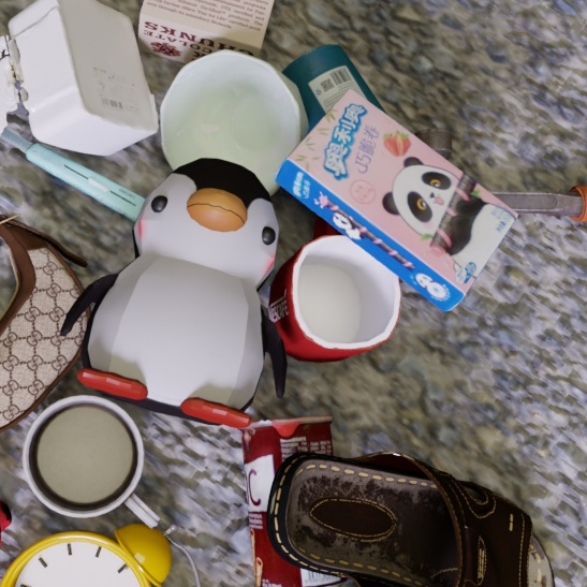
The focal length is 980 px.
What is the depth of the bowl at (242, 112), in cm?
75.9
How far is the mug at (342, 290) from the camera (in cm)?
73.7
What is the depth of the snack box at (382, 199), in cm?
69.3
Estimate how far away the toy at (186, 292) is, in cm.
70.7
